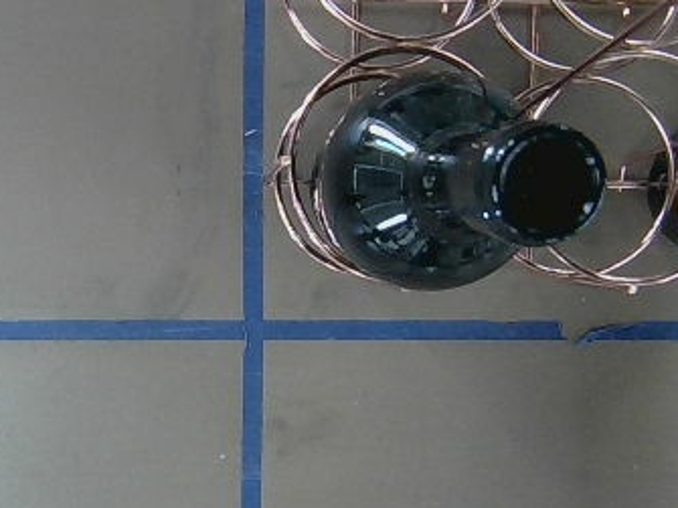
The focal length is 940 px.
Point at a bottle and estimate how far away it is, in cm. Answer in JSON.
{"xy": [436, 181], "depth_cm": 26.4}
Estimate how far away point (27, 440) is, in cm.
46.6
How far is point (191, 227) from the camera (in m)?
0.46
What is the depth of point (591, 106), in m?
0.46
